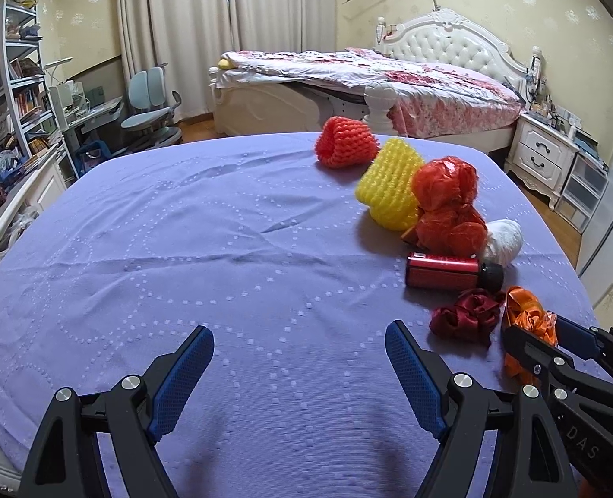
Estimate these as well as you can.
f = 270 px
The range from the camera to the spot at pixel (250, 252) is 20.4 cm.
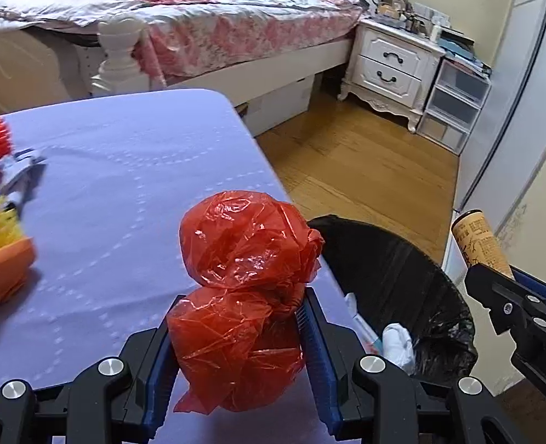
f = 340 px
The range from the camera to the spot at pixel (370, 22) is 163.3 cm.
